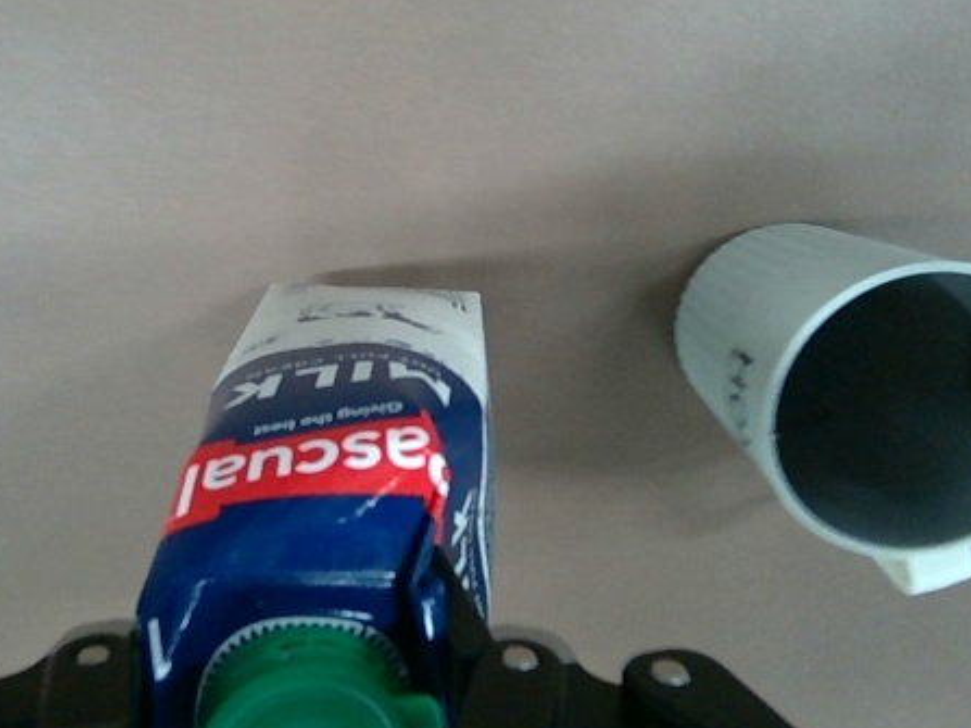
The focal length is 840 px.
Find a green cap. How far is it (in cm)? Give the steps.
Position in the image: (311, 720)
Endpoints: (200, 718), (442, 718)
Size in the image = 442 - 200 = 242 px
True size: about 3.4 cm
Depth = focal length * true size / size in the image = 840 * 3.4 / 242 = 11.8 cm
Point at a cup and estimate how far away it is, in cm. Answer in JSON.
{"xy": [833, 346], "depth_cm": 27.4}
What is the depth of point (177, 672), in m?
0.122
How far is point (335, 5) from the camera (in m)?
0.298
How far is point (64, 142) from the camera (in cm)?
31.7
